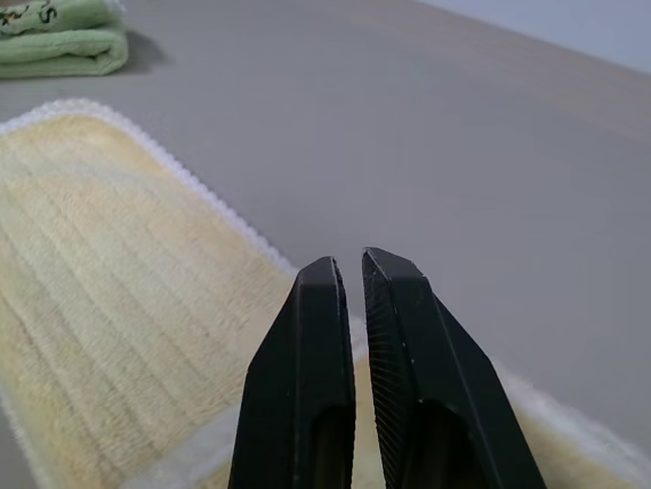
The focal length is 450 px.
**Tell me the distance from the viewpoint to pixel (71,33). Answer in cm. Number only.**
36.0

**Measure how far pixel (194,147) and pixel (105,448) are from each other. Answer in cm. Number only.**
20.3

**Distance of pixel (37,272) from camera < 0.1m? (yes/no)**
no

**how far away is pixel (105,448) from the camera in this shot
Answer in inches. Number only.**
5.3

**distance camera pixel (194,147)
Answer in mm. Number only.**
292

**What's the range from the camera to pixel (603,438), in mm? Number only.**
152

